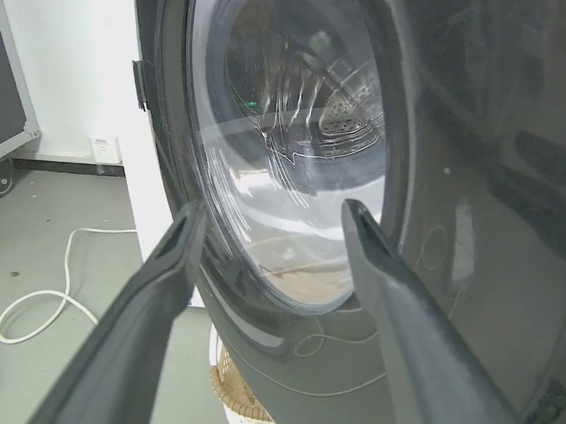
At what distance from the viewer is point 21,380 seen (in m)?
0.586

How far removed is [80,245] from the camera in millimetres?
890

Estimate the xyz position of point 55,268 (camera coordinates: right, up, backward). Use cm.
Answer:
(-54.8, -13.7, -81.6)

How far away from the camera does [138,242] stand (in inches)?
35.48

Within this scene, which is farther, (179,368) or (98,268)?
(98,268)

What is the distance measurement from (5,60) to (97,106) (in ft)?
0.911

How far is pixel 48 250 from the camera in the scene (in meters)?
0.866

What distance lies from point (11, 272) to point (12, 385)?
330 mm

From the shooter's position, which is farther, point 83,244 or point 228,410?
point 83,244

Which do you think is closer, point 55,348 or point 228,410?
point 228,410

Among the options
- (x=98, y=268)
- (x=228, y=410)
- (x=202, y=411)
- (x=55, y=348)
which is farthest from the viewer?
(x=98, y=268)

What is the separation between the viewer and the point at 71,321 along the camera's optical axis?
0.688 meters

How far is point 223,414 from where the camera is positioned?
553 mm

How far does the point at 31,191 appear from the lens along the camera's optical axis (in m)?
1.107

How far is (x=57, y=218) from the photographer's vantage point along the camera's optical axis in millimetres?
984

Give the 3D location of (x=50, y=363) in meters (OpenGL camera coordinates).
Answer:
(-0.419, -0.275, -0.615)

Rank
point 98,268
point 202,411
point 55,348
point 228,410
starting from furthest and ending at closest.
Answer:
point 98,268, point 55,348, point 202,411, point 228,410

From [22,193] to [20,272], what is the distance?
1.425ft

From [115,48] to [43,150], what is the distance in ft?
3.240

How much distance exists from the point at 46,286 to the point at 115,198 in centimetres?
37.5

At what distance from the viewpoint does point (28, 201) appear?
1.058 metres

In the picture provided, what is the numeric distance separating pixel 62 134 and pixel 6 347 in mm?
763

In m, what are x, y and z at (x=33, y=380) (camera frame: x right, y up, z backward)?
(-0.431, -0.293, -0.586)
